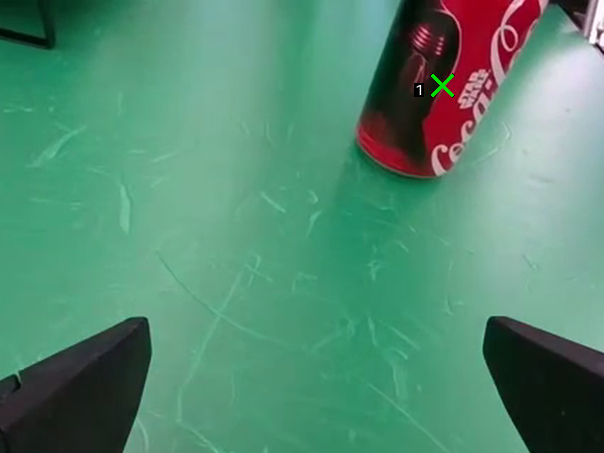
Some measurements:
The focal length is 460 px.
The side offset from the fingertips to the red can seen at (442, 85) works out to 75mm right.
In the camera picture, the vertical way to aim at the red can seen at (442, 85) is up.
